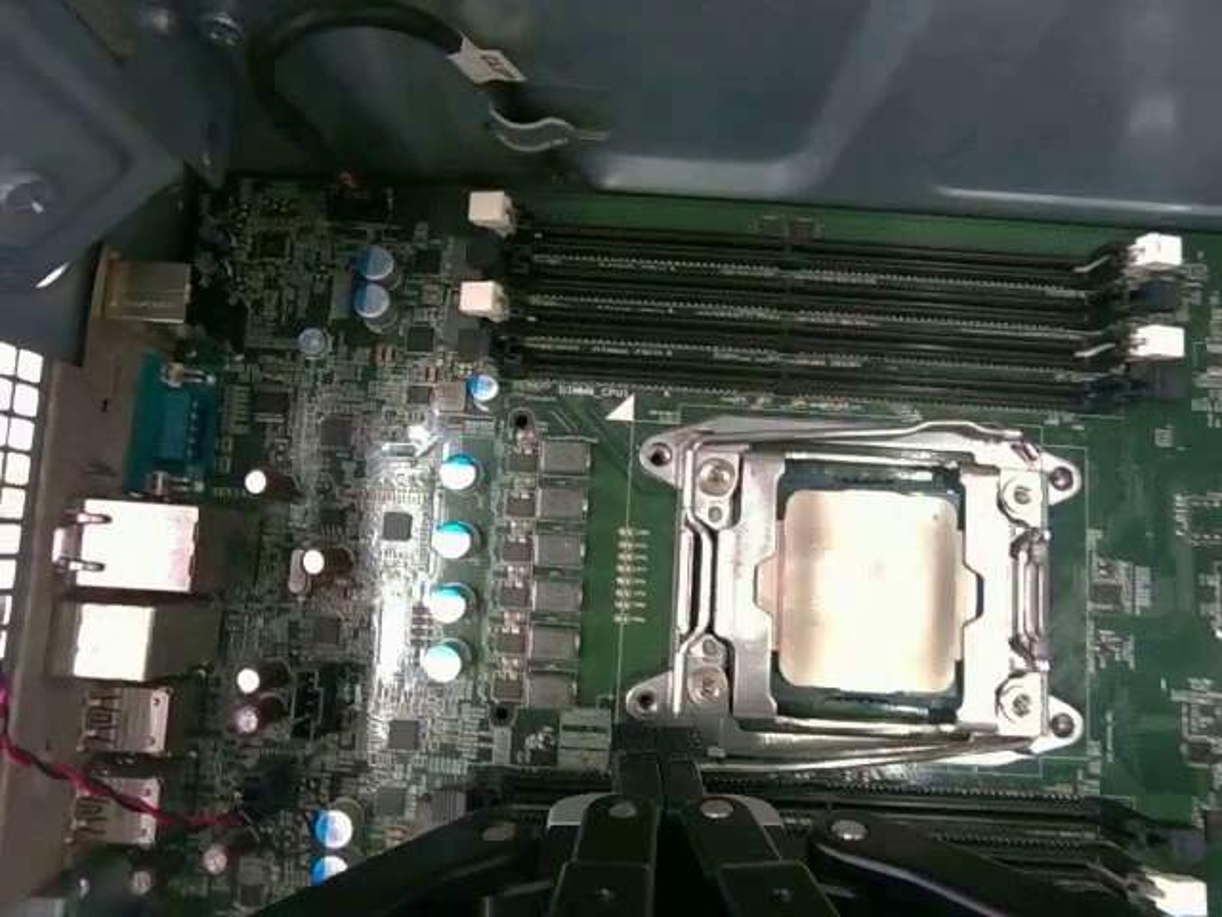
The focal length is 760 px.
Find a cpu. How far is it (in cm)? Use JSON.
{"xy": [871, 583], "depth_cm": 16.7}
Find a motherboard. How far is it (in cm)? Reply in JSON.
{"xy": [382, 344], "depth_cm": 17.9}
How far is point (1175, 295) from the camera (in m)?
0.165
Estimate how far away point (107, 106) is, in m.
0.115
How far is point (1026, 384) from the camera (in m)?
0.178
